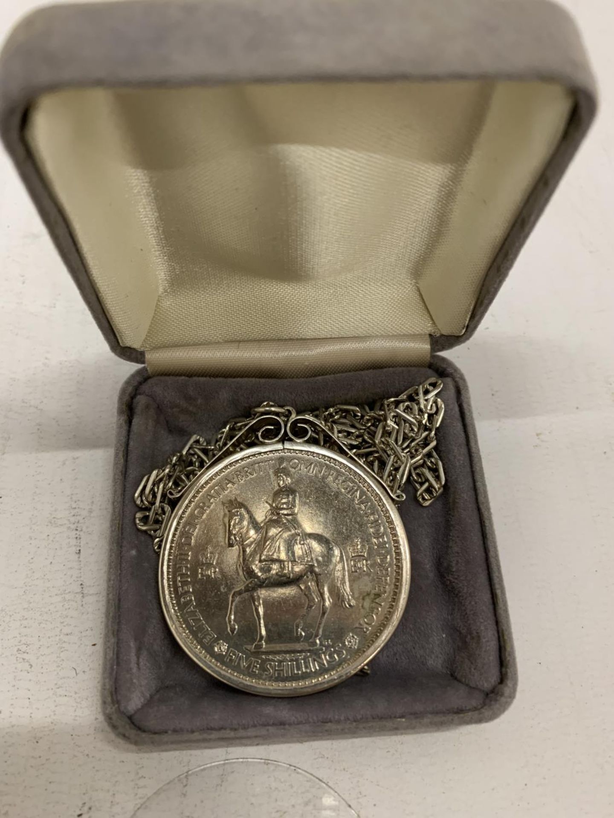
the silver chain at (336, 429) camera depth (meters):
0.19
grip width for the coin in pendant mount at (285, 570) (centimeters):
4
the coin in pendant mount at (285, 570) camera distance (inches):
7
